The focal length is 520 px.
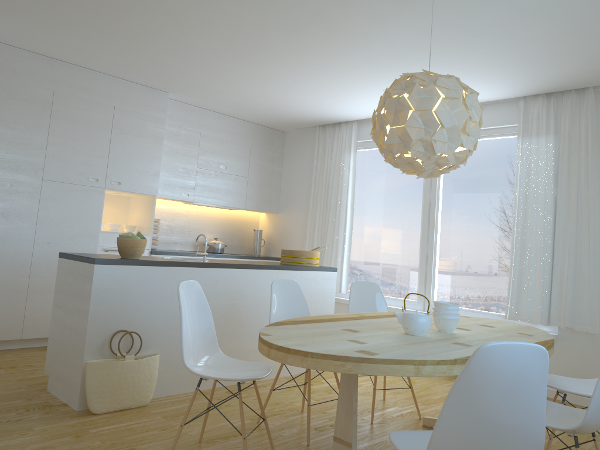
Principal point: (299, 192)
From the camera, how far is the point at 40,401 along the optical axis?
3.36 meters

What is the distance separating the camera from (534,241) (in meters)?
4.67

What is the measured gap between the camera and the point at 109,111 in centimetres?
528

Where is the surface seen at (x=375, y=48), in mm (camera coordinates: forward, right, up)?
(4042, 587, 1117)

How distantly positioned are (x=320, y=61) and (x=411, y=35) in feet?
3.05

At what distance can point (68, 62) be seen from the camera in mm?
4984

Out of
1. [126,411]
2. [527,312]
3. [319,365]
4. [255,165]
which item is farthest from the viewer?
[255,165]

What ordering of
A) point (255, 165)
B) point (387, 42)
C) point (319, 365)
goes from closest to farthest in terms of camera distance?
point (319, 365) → point (387, 42) → point (255, 165)

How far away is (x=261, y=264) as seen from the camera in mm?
4375

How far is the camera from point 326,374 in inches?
185

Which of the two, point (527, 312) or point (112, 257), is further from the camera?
point (527, 312)

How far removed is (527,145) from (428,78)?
2.48m

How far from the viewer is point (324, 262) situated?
6326 mm

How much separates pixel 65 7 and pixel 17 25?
695 millimetres

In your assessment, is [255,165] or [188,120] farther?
[255,165]

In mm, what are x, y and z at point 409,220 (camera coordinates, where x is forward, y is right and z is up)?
(5829, 1228, -312)

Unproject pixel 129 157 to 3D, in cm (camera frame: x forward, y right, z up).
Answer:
(543, -178, 36)

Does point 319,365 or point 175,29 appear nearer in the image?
point 319,365

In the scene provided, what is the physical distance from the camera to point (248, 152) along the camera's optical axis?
6836mm

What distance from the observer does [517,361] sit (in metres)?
1.57

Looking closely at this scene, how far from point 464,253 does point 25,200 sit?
168 inches

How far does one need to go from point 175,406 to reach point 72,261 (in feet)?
3.98

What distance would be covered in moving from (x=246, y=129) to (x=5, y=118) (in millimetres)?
2932
